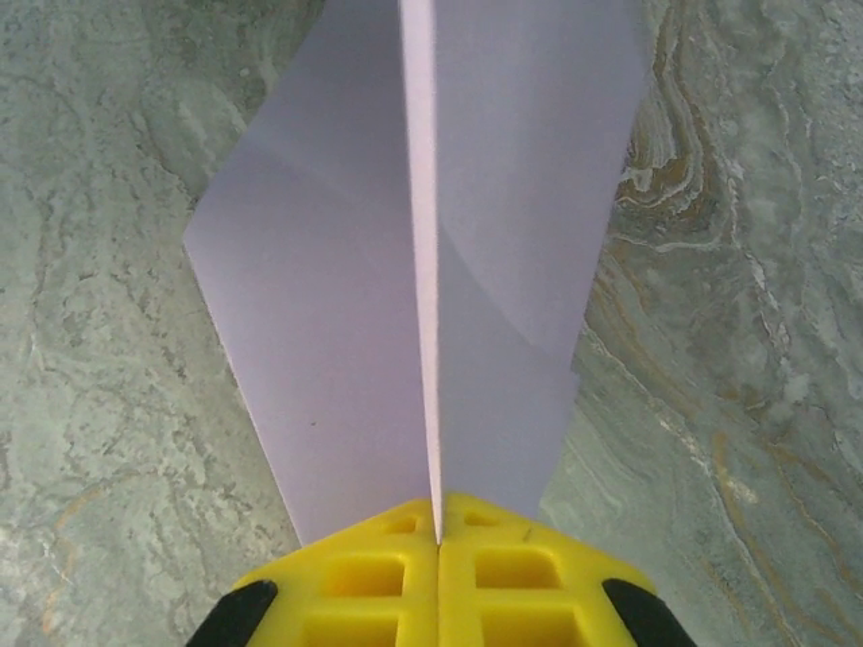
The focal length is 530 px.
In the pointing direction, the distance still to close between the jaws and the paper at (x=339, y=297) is 4.7 cm.
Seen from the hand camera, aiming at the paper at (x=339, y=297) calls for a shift up.
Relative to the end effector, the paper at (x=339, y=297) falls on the left.
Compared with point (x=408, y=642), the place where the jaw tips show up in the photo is higher.
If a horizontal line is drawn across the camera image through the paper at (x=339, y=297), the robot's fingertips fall below it.
